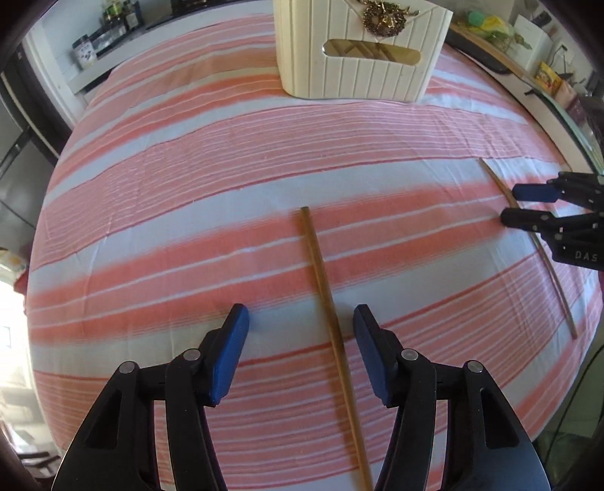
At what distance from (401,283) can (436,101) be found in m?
0.235

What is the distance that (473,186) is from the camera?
15.5 centimetres

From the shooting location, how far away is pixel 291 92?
187 mm

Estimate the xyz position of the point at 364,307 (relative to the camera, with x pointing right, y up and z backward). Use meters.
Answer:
(0.032, -0.028, -0.110)

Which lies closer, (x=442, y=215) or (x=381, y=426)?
(x=381, y=426)

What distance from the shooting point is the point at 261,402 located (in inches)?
4.05

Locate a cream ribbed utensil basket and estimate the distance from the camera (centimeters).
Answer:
(358,71), 16.1 centimeters

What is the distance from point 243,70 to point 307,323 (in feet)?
0.923

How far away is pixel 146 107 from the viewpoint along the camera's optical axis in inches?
7.69

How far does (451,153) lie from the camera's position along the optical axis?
0.168 metres

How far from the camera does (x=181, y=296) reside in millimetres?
123

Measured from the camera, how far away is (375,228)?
13.9 centimetres

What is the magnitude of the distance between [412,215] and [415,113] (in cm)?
13.2

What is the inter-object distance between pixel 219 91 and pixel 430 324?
279mm

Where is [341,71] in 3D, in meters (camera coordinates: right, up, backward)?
(0.037, 0.159, -0.161)

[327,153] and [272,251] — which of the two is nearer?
[272,251]

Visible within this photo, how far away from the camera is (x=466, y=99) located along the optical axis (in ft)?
0.700

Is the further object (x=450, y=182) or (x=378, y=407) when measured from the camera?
(x=450, y=182)
